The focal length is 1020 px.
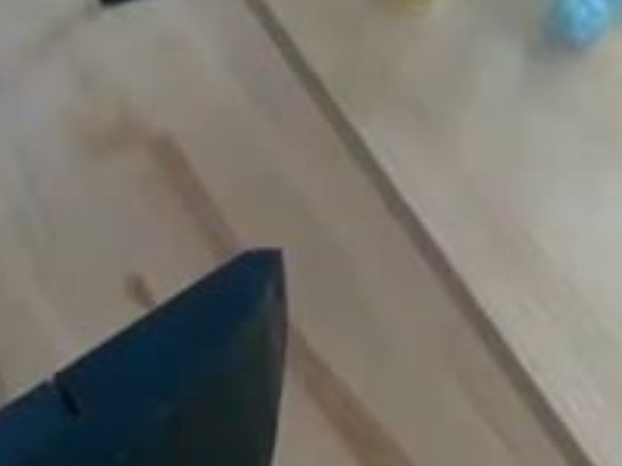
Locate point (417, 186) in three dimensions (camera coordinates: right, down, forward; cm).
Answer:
(3.2, -1.4, 30.5)

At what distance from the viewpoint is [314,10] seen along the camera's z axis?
1.105ft

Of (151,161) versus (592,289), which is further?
(151,161)

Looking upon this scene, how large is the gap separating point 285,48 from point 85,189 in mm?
161

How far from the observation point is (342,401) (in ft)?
1.386

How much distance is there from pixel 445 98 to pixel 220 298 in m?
0.239

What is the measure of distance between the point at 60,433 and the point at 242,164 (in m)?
0.408

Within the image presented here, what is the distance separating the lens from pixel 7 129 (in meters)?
0.474

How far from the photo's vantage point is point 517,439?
1.380 feet

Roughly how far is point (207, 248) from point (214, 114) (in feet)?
0.238

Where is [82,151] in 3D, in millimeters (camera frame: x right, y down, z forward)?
(-100, -37, 472)

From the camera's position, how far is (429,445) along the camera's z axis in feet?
1.365

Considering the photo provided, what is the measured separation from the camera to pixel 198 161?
1.560 ft

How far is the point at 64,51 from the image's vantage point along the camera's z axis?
0.500 m

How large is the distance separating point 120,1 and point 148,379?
0.464 meters

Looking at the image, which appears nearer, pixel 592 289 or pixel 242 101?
pixel 592 289

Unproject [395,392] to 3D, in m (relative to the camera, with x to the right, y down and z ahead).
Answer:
(0.036, 0.065, 0.427)

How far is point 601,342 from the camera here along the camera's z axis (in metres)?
0.284

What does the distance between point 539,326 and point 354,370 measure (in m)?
0.155

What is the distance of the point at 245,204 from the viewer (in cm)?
46.6
